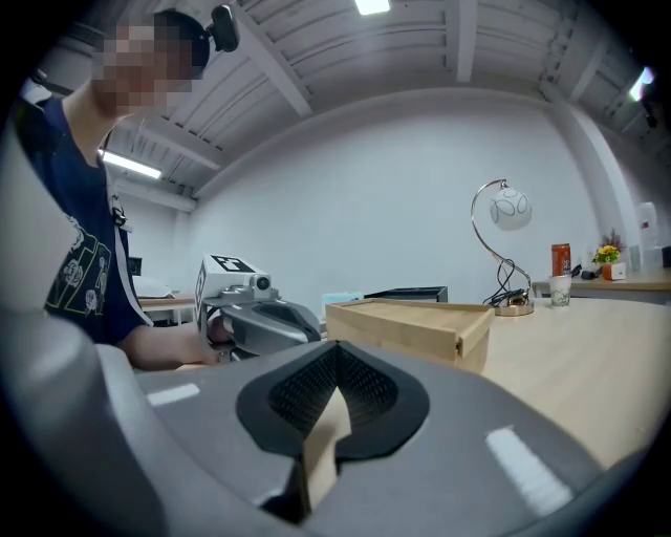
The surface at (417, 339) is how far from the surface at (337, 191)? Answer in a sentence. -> Measured point to point, the surface at (337, 191) and the surface at (417, 339) are 56.6 in apart.
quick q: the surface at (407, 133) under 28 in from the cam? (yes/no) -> No
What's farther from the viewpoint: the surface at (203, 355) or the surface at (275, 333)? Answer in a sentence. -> Between the surface at (203, 355) and the surface at (275, 333), the more distant from the lens is the surface at (203, 355).
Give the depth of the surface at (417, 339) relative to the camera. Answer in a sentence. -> The camera is separated from the surface at (417, 339) by 4.8 in.
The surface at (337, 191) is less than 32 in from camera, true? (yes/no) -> No
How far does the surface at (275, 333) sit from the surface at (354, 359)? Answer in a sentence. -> A straight line from the surface at (354, 359) to the surface at (275, 333) would be 2.5 in long.
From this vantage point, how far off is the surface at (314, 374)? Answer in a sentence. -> The z-distance from the camera to the surface at (314, 374) is 3.1 in.
